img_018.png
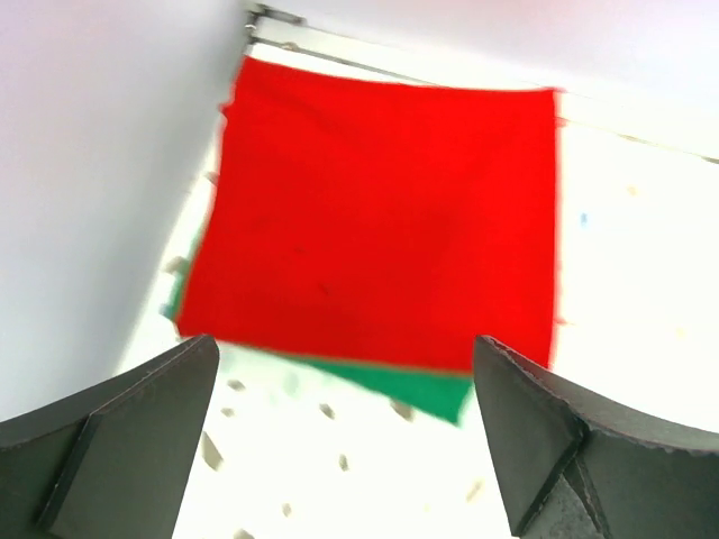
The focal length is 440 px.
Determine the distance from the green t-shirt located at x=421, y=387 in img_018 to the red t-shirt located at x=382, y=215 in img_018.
About 125mm

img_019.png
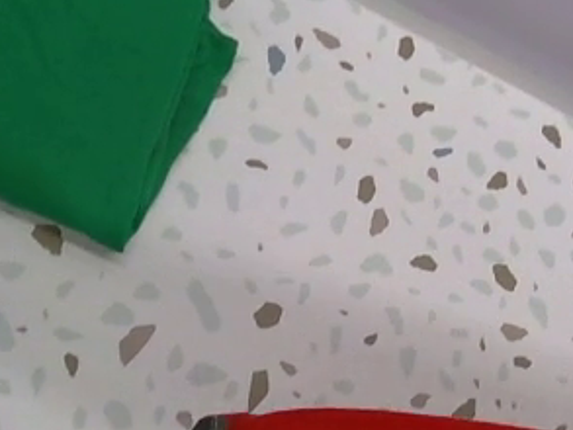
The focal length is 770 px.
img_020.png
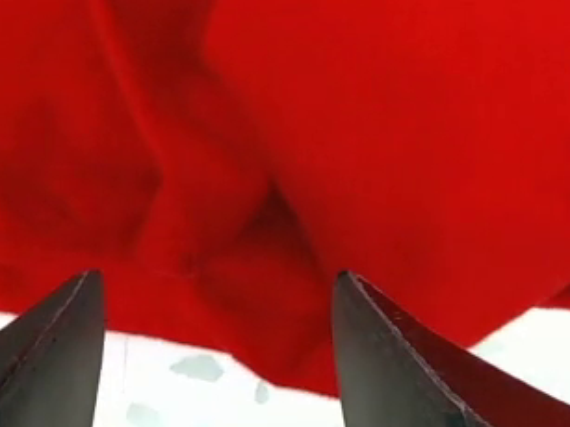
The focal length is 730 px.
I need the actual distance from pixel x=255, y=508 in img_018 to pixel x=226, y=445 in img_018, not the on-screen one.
About 49mm

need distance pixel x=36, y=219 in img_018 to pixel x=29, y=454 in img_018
About 253mm

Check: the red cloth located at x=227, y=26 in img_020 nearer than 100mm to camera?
Nope

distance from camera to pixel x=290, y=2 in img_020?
About 197mm

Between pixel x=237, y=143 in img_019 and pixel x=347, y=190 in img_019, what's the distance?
About 76mm

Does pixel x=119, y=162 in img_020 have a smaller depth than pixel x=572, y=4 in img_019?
Yep

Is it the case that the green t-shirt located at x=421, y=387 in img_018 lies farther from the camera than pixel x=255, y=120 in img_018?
Nope

